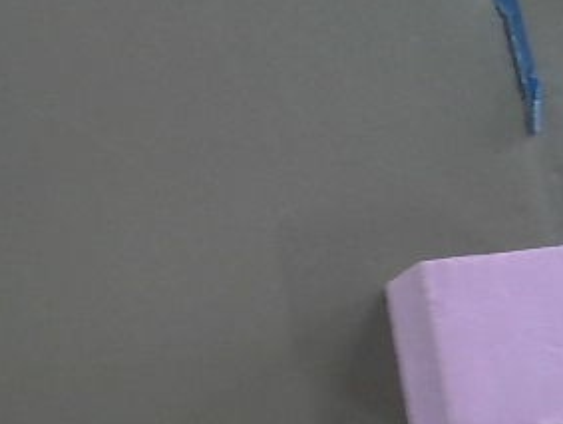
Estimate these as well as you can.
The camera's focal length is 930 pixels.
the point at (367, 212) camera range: 41 cm.
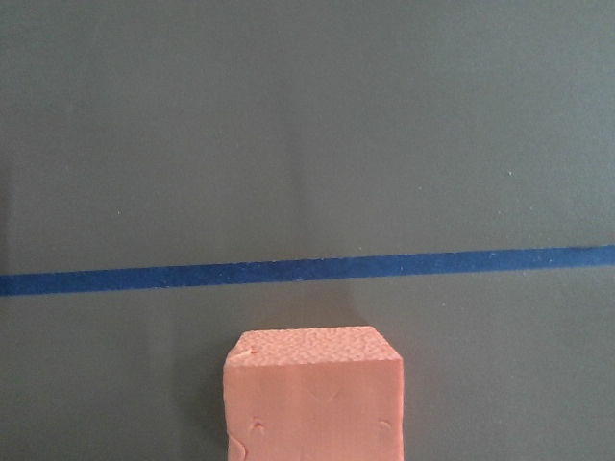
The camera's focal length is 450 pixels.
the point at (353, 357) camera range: 14 cm.
